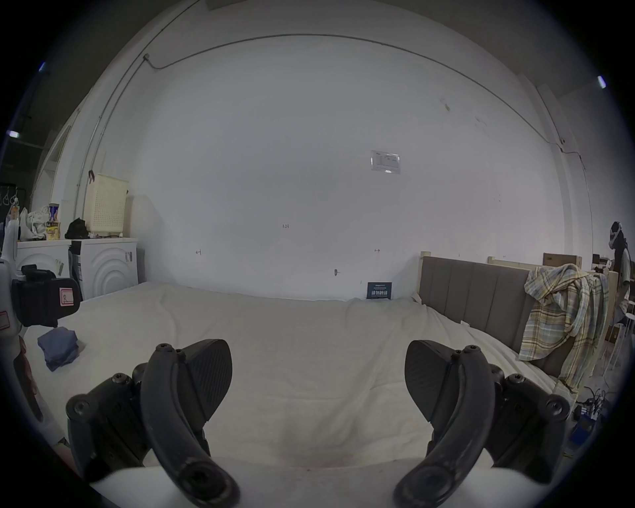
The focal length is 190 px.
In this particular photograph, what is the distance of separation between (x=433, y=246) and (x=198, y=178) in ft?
6.003

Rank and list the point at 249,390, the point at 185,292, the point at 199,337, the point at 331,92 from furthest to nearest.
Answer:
the point at 331,92, the point at 185,292, the point at 199,337, the point at 249,390

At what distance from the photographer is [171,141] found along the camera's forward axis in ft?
3.696

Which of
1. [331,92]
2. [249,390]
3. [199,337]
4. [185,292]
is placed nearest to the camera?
[249,390]

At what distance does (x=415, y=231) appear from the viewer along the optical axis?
121.2 centimetres

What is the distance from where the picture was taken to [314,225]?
3.924 ft

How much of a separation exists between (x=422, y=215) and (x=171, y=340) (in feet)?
5.145

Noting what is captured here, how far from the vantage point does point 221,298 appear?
1.000m

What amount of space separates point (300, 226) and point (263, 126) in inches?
32.50

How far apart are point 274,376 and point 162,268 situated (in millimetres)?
1389

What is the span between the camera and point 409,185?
1.198 metres

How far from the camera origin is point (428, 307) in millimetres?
936

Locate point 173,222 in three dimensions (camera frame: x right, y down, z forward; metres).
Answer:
(-1.119, -0.249, 1.171)

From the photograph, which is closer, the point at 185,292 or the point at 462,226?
the point at 185,292

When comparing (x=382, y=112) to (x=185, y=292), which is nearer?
(x=185, y=292)

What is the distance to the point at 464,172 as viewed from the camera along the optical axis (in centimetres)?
120.0

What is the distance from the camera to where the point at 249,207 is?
3.872 ft

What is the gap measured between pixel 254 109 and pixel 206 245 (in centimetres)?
111.4

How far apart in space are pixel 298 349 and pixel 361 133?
1395mm

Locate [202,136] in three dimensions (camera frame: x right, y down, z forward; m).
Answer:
(-0.923, -0.948, 1.136)

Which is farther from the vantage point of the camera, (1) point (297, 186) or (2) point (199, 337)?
(1) point (297, 186)

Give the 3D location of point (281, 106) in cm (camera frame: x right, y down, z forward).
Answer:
(-27.8, -113.8, 114.0)

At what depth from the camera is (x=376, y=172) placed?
3.899 ft
